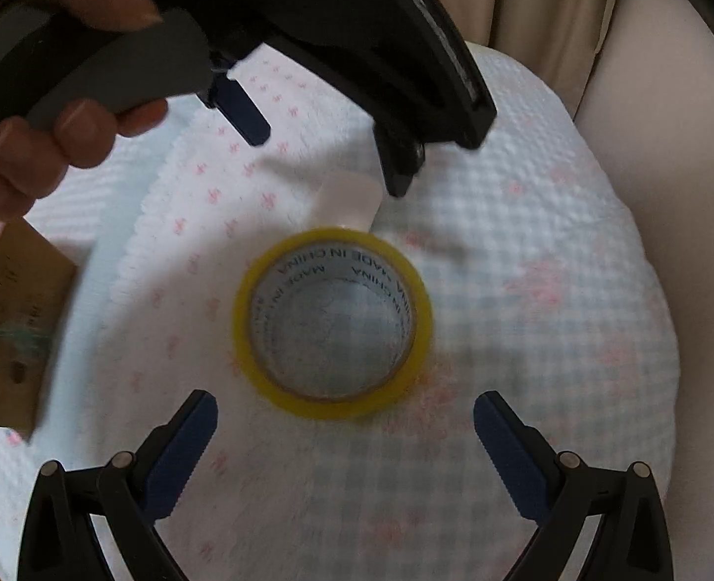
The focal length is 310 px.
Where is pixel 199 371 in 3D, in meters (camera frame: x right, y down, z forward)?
(-0.094, 0.048, 0.160)

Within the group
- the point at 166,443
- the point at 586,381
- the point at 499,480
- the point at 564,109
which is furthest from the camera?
the point at 564,109

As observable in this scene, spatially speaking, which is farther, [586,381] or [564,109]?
[564,109]

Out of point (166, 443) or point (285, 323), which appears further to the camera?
point (285, 323)

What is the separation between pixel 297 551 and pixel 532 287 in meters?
0.215

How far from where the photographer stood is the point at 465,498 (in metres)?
0.128

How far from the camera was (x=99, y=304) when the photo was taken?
176 mm

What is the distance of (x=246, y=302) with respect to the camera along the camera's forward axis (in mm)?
137

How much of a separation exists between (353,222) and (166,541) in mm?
241

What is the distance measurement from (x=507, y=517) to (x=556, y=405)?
7.3cm

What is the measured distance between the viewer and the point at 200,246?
197 millimetres

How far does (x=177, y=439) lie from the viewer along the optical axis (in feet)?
0.232

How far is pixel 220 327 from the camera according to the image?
0.173 m

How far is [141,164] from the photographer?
0.791 feet

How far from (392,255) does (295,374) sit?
3.24 inches

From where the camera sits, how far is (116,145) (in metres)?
0.263

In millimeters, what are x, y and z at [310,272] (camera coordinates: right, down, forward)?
(-26, -10, 171)

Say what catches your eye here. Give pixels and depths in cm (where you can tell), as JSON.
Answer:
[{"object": "beige curtain", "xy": [556, 24]}, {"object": "tape roll", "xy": [333, 321], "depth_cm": 17.4}, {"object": "brown cardboard box", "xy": [11, 326]}, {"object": "white case", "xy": [348, 200], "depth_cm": 20.6}]
